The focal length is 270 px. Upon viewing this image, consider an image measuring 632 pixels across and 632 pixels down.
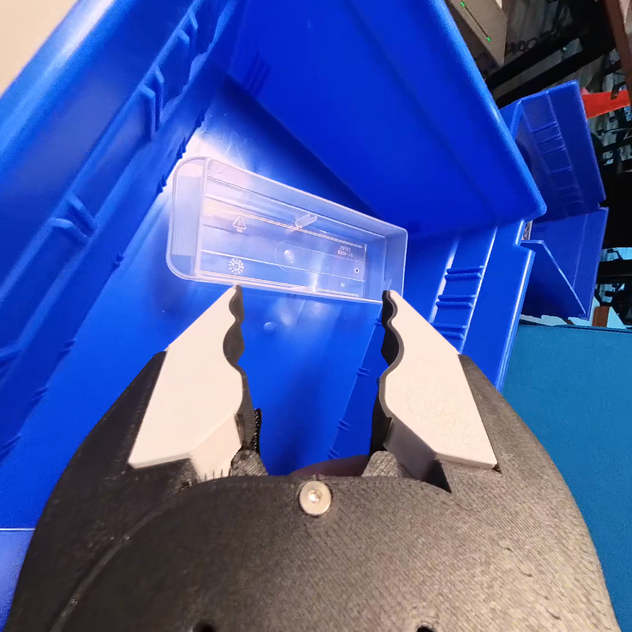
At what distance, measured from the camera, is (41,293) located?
8.1cm

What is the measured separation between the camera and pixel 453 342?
182mm

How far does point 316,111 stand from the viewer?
0.17 meters

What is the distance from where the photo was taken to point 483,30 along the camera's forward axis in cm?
27.4

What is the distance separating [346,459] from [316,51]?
23.8 cm

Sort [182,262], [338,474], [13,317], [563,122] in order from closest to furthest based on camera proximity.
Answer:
1. [13,317]
2. [182,262]
3. [338,474]
4. [563,122]

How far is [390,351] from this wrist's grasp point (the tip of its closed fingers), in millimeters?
64

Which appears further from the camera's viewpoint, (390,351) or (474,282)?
(474,282)

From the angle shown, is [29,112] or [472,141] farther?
[472,141]

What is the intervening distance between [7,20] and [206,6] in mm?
101

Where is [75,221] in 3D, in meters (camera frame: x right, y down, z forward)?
(-0.071, -0.028, 0.079)

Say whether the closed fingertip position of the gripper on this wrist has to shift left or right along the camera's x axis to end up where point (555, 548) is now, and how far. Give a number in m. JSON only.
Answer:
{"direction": "right", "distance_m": 0.045}

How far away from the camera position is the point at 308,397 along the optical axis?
0.664ft

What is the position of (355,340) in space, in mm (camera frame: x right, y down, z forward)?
(34, 21, 226)

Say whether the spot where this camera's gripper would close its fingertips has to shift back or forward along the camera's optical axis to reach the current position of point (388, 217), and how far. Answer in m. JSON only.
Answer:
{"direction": "forward", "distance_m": 0.079}

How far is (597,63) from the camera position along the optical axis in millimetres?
3121

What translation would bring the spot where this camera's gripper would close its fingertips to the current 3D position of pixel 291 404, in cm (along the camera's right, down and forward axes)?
(-1.6, 8.0, 4.2)

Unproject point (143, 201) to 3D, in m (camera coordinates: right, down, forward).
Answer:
(-0.082, -0.054, 0.126)

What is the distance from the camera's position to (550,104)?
338 mm

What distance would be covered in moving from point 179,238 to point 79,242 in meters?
0.05

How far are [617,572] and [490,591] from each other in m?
0.45

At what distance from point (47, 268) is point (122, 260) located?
65 millimetres

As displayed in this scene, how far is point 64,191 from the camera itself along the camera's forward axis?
2.65 inches

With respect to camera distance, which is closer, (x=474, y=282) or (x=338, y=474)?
(x=338, y=474)

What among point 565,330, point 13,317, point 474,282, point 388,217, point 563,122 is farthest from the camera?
point 565,330

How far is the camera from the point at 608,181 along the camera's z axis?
1359 mm

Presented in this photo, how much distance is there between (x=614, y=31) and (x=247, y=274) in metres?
1.91
